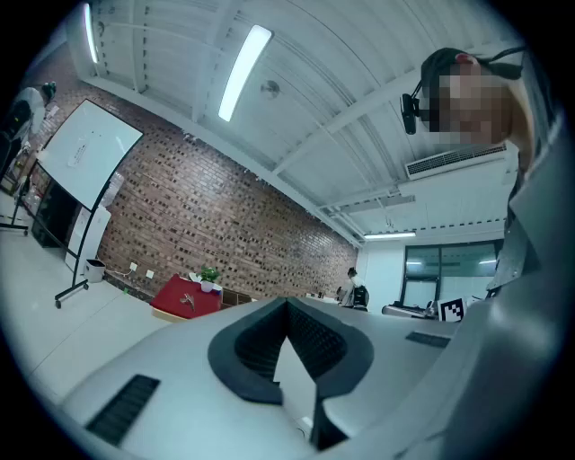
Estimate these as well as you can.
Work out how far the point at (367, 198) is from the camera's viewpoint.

The camera is 2.693 metres from the point at (367, 198).

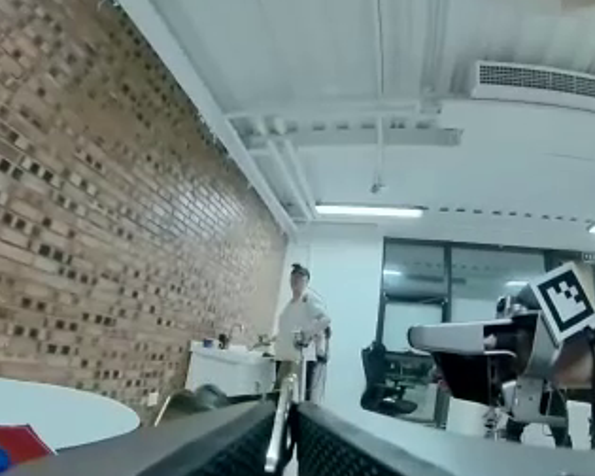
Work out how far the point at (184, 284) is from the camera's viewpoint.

The camera is 2.419 metres from the point at (184, 284).

